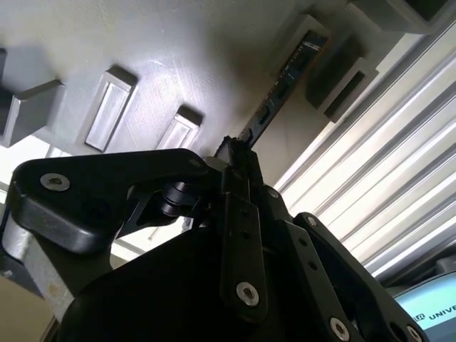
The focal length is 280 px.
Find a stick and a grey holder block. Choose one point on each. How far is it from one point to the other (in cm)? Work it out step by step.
Stick: pixel (285, 79), depth: about 14.5 cm
Grey holder block: pixel (335, 68), depth: about 17.2 cm
Difference in the image plane: about 4.0 cm
Depth difference = 17.2 - 14.5 = 2.7 cm
Straight-line distance = sqrt(difference in the image plane^2 + depth difference^2) = sqrt(4.0^2 + 2.7^2) = 4.8 cm
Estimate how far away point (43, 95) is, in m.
0.16
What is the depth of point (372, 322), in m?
0.08
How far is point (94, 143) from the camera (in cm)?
19.0
